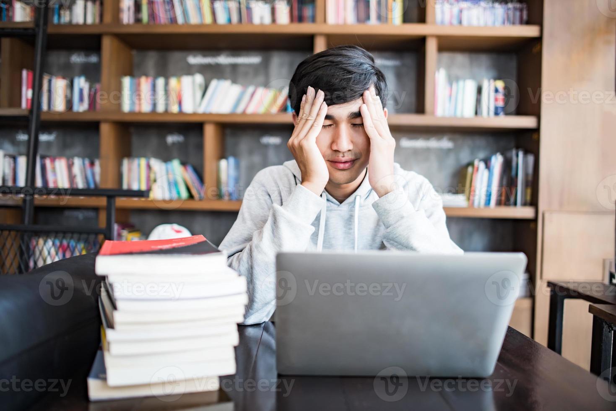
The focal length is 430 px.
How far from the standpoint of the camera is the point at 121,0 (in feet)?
8.34

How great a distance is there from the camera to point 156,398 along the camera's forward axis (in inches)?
22.7

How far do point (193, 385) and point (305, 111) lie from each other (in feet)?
2.63

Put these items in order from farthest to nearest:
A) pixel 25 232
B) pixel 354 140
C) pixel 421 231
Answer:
pixel 25 232 > pixel 354 140 > pixel 421 231

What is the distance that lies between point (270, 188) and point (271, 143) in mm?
1513

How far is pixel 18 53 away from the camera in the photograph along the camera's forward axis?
8.90 ft

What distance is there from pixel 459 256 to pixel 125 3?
2656 millimetres

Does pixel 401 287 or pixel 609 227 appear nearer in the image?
pixel 401 287

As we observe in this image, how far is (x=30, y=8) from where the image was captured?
2656mm

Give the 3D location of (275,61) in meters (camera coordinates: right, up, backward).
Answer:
(-0.21, 0.93, -2.79)

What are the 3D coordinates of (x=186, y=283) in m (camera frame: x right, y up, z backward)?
(-0.16, -0.10, -0.57)

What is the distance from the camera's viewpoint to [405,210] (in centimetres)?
106

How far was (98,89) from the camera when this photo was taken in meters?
2.61

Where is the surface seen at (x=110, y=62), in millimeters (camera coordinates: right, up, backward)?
(-1158, 837, -2537)

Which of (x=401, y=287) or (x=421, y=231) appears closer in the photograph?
(x=401, y=287)

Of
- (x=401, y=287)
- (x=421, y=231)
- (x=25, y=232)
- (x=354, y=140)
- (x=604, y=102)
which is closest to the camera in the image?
(x=401, y=287)

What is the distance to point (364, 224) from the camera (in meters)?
1.31

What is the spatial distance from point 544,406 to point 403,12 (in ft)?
8.56

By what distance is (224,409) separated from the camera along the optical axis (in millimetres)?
547

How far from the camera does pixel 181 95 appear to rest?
2.58m

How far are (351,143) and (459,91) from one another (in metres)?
1.62

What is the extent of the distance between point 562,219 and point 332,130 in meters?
1.80
